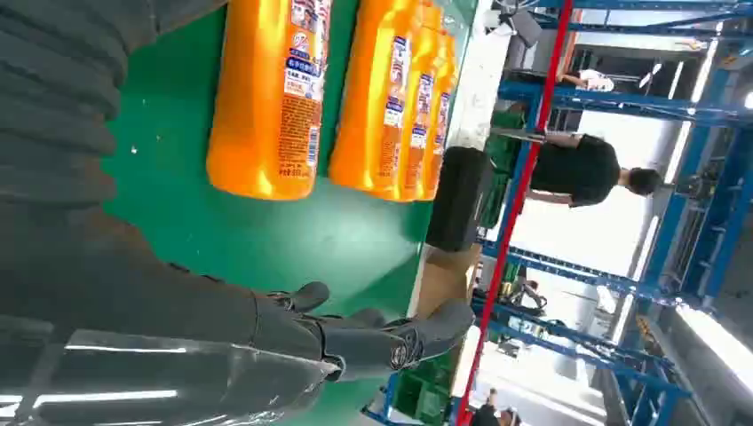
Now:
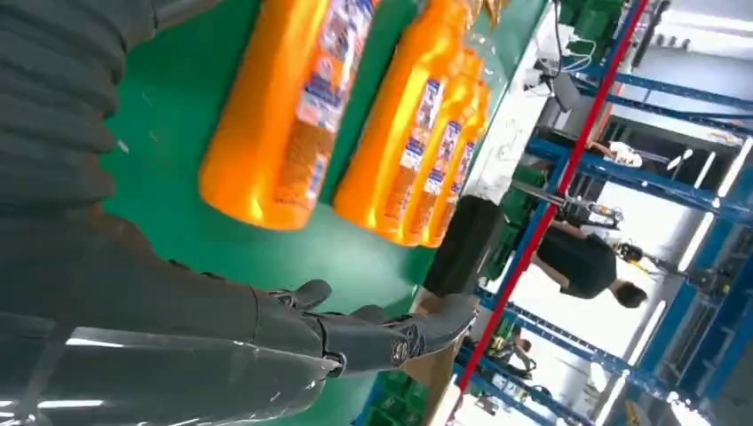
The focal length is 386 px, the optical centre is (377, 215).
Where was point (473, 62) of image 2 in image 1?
[433, 13]
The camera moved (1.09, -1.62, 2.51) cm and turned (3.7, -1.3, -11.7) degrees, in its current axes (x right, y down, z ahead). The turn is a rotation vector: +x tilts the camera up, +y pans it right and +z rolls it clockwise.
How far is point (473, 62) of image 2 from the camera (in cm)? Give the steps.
Same point in image 1: (433, 13)
Lens distortion: small
Corrected for the turn = (433, 13) rotated by (-3.7, 1.3, 11.7) degrees = (476, 59)
Disparity in x = 476 - 473 = 3 px, too small to triangulate
Depth ≈ 48.6 cm
